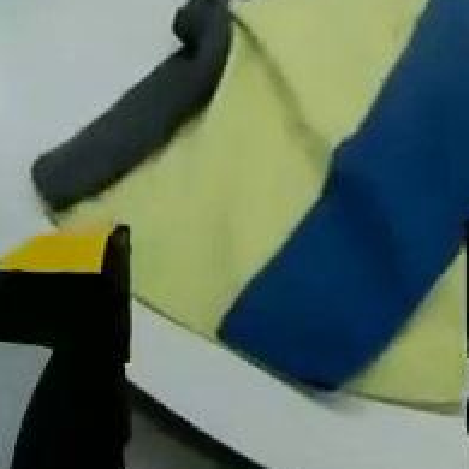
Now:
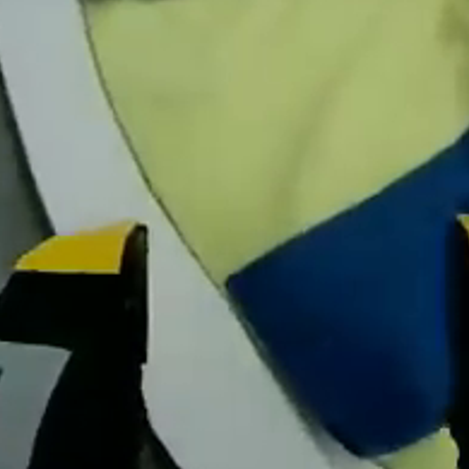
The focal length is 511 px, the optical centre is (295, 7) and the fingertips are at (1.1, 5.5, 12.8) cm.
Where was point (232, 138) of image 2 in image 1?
[183, 254]
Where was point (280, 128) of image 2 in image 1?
[210, 236]
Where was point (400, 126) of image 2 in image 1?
[285, 199]
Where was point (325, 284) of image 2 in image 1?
[272, 306]
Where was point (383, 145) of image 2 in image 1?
[278, 215]
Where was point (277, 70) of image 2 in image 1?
[194, 204]
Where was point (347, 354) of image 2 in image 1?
[301, 337]
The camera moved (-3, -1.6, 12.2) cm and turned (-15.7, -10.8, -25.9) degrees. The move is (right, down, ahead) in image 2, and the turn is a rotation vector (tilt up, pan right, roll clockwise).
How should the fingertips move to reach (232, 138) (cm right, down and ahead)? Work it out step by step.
Same point in image 1: (183, 254)
Lens distortion: too large to triangulate
Depth ≈ 21.4 cm
Right of the camera ≈ -2.7 cm
Down from the camera ≈ 5.7 cm
From the fingertips = (right, down, depth) − fingertips = (-2.7, 5.7, 21.4) − (1.1, 5.5, 12.8) = (-3.8, 0.2, 8.6) cm
If I closed now, would that point be between the fingertips? no
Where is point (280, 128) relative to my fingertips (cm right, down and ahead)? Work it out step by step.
Same point in image 1: (210, 236)
Lens distortion: too large to triangulate
Depth ≈ 21.7 cm
Right of the camera ≈ -0.7 cm
Down from the camera ≈ 5.3 cm
From the fingertips = (right, down, depth) − fingertips = (-0.7, 5.3, 21.7) − (1.1, 5.5, 12.8) = (-1.8, -0.2, 8.9) cm
If I closed now, would that point be between the fingertips? no
